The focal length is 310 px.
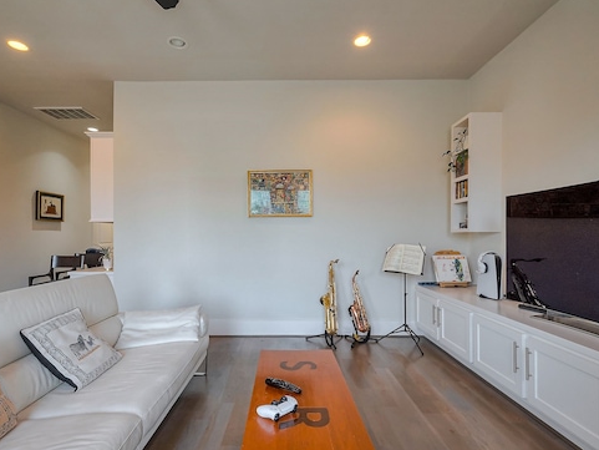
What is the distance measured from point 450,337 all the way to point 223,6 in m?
3.33

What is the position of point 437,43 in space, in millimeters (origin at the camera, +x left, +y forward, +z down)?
(-1250, 2980, -1650)

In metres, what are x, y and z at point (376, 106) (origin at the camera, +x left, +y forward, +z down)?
(-0.88, 3.71, -1.36)

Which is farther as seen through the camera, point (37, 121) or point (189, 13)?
point (37, 121)

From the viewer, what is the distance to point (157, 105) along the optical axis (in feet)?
11.8

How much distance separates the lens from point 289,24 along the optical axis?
2.66m

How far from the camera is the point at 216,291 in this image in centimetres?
357

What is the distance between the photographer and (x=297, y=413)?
4.22 feet

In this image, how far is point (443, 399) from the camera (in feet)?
7.25

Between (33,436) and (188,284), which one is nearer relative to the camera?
(33,436)

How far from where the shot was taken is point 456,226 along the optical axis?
350 cm

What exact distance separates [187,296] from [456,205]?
10.5ft

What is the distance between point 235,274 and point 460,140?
2881 mm

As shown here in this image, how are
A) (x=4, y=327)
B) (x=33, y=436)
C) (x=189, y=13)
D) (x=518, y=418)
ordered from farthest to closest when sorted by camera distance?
(x=189, y=13) > (x=518, y=418) > (x=4, y=327) > (x=33, y=436)

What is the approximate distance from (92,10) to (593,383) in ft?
13.2

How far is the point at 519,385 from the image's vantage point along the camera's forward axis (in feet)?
6.58

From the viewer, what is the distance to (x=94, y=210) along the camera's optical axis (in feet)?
11.8

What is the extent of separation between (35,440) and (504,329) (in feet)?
8.55

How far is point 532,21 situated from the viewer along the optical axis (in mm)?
2725

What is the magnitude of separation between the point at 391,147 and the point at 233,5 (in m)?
2.17

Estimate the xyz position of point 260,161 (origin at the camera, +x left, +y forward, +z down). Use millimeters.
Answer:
(462, 3631, -729)

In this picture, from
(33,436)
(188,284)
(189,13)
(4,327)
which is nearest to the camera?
(33,436)
